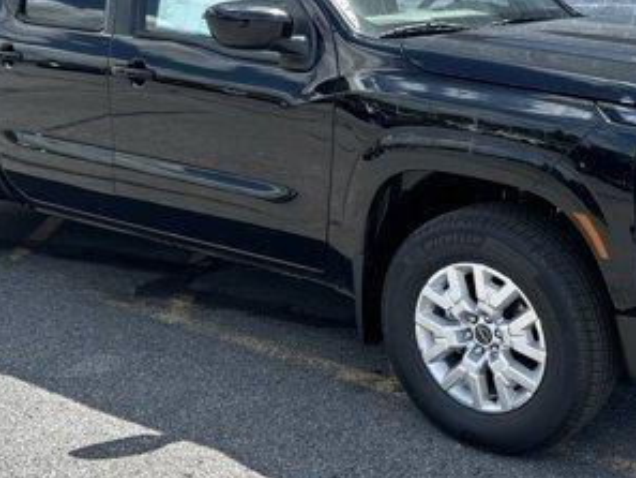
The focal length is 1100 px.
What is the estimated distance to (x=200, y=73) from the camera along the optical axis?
4.34 meters

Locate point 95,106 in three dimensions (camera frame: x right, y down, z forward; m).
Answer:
(-0.95, -0.58, 4.82)

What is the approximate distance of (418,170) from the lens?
3.68 meters

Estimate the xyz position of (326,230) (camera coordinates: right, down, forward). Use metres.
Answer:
(0.03, -0.03, 4.05)

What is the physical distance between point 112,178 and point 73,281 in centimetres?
104

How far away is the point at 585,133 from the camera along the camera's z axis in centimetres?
326

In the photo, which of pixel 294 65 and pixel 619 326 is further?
pixel 294 65

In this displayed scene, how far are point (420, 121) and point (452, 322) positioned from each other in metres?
0.69

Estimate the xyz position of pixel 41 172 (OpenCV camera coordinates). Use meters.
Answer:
(-1.28, -0.31, 5.24)

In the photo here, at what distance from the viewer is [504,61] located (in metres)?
3.54

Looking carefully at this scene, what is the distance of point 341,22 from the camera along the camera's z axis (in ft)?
12.9

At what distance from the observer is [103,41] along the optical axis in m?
4.74

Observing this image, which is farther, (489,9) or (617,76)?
(489,9)

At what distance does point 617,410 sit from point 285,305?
1817 mm

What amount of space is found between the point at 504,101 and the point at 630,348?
867mm

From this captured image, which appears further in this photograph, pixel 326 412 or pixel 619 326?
pixel 326 412

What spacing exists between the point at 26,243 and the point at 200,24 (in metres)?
2.53

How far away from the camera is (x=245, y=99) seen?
4.19 metres

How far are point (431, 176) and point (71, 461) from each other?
4.97 ft

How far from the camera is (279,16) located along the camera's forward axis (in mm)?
3889

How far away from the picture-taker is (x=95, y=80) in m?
4.79
